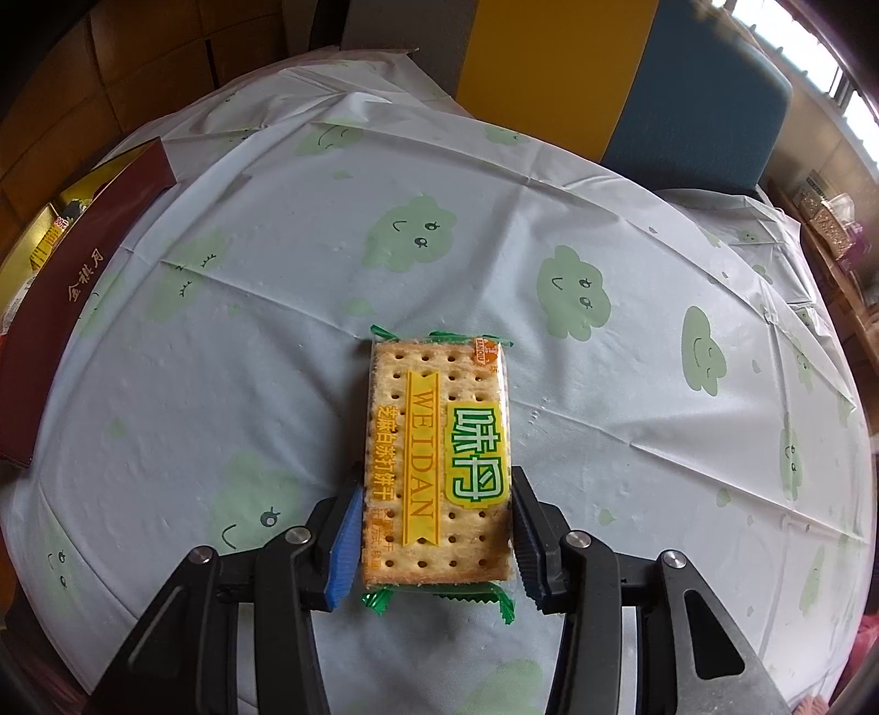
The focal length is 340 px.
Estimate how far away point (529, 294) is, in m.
0.161
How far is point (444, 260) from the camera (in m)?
0.164
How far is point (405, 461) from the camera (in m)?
0.104
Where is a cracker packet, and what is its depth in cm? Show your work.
Pixel: (438, 430)
Endpoints: (364, 471), (509, 476)
Size in pixels = sqrt((509 - 364)^2 + (476 - 471)^2) = 145 px
Real size ≈ 4.6 cm
Distance = focal length * real size / size in pixels = 340 * 4.6 / 145 = 10.8 cm
